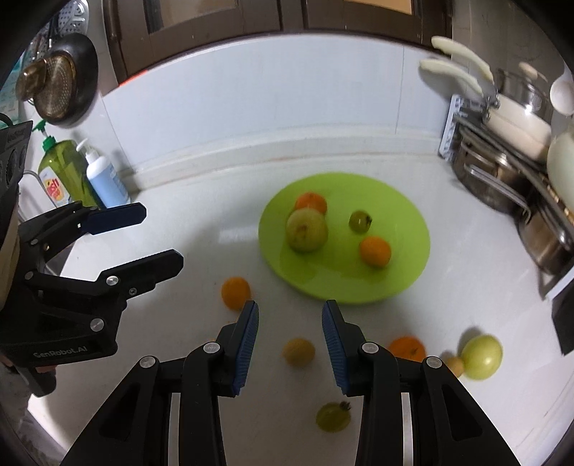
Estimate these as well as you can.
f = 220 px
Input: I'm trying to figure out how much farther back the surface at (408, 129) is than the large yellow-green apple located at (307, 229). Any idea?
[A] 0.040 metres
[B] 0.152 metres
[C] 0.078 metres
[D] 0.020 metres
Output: [B] 0.152 metres
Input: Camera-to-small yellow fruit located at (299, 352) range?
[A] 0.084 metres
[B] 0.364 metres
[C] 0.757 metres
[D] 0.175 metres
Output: [D] 0.175 metres
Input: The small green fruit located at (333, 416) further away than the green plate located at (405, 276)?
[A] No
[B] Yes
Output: [A] No
